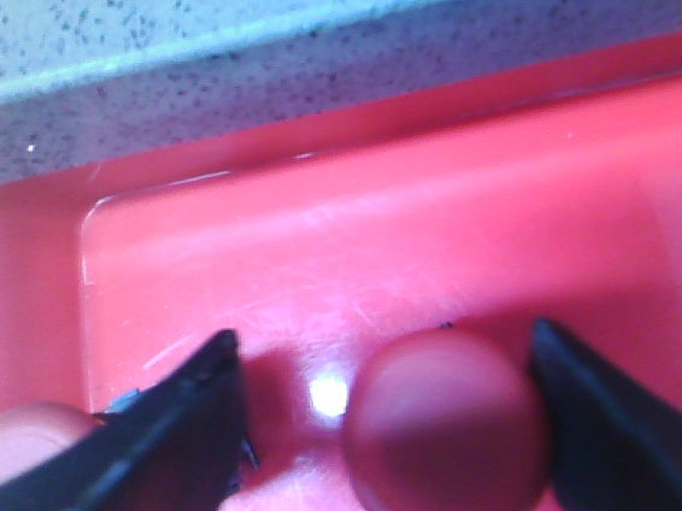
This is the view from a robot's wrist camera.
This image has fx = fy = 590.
The red button near <446, 422> is located 1.7 cm from the end effector's fingertips.
In the left-right direction, the red tray near <422, 222> is displaced from the claw by 1.1 cm right.
The approach-axis offset between the TCP and the red tray near <422, 222> is 7.7 cm.
